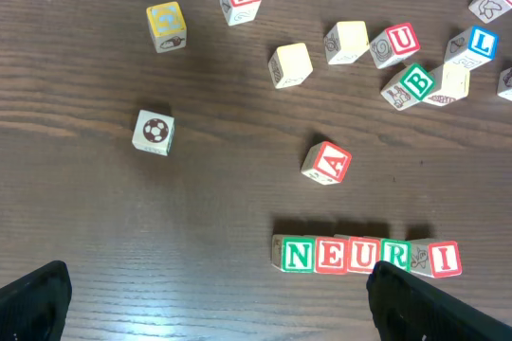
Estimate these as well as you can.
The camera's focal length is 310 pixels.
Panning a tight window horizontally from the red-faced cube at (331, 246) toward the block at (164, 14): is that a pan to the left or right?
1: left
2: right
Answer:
1
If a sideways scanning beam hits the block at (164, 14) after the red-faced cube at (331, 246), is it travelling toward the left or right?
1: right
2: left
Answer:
2
